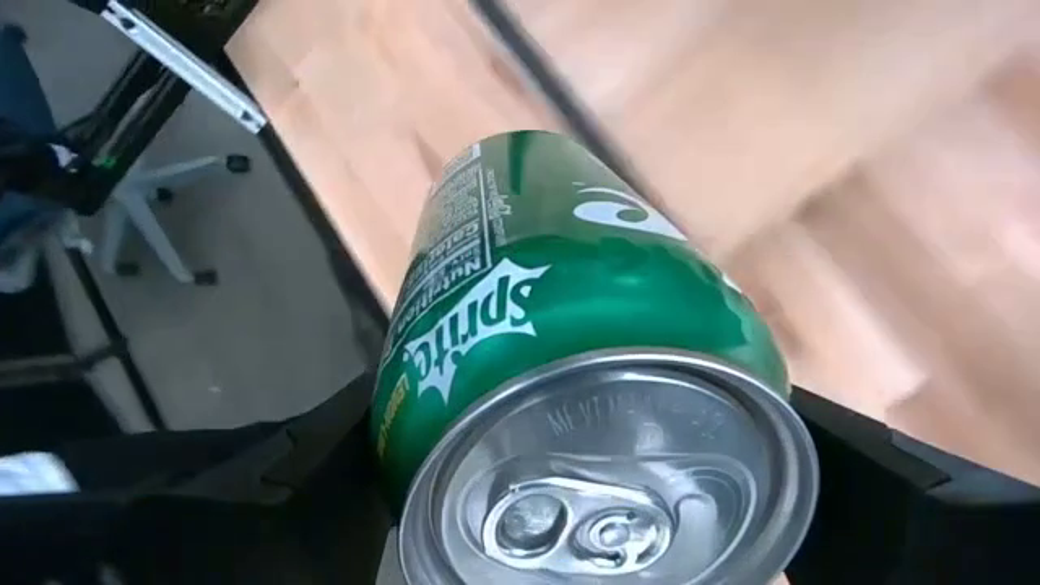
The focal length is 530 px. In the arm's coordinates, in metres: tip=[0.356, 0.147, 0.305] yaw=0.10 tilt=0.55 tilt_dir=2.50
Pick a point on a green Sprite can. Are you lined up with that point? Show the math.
Green Sprite can: pixel (567, 309)
Spot straight below the gripper: (581, 382)
Error right in the image ~ 0.013 m, ignoring height (the point only appears left of the landing spot because of the viewpoint)
Error up in the image ~ 0.017 m
Image right, in the arm's axes = (cos(yaw), sin(yaw)) = (cos(0.10), sin(0.10)) = (0.995, 0.100)
Image up, in the arm's axes = (-sin(yaw), cos(yaw)) = (-0.100, 0.995)
Move = error right * image right + error up * image up = 0.013 * (0.995, 0.100) + 0.017 * (-0.100, 0.995) = (0.011, 0.018) m
New position = tip + move = (0.356, 0.147) + (0.011, 0.018) = (0.367, 0.165) m
Length of the move = sqrt(0.011**2 + 0.018**2) = 0.021 m
Lined up (within 0.02 m)? 0.021 >= 0.02, so no
